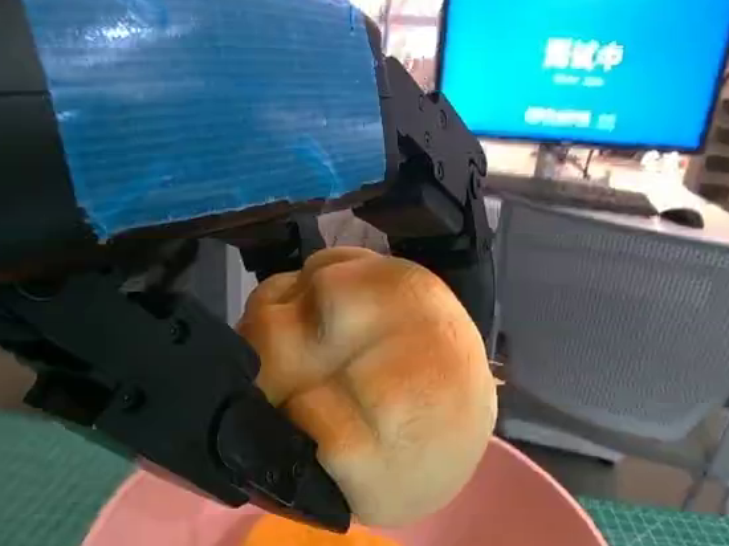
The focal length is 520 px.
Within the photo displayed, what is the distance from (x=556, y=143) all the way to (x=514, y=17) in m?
0.243

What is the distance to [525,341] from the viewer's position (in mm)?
872

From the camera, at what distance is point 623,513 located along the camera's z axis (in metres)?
0.354

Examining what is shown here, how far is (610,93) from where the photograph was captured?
3.159 ft

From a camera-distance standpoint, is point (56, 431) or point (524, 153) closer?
point (56, 431)

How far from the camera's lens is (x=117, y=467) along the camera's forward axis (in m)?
0.353

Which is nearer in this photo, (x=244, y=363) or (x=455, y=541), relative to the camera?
(x=244, y=363)

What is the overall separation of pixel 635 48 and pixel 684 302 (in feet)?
1.624

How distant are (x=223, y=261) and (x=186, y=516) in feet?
4.139

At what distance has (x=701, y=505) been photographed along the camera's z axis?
1.218m

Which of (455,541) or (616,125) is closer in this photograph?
(455,541)

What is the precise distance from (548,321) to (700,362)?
9.18 inches

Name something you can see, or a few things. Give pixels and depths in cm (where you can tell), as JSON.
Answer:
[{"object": "bowl", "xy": [528, 526], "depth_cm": 24.5}, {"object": "roll", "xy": [370, 381]}]

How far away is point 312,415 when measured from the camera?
0.103 meters

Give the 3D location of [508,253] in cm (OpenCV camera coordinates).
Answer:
(22.9, -3.0, 82.4)

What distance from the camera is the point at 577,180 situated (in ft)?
3.586

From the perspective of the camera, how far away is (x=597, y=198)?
3.230ft

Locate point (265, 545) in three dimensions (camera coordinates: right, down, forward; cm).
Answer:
(-4.1, 11.3, 21.3)
